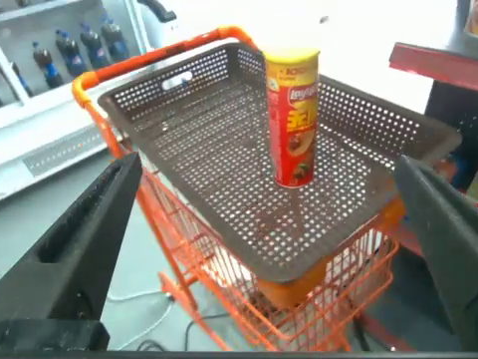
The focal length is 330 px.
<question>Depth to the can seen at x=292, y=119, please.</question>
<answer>419 mm</answer>
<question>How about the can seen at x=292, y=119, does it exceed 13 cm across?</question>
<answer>No</answer>
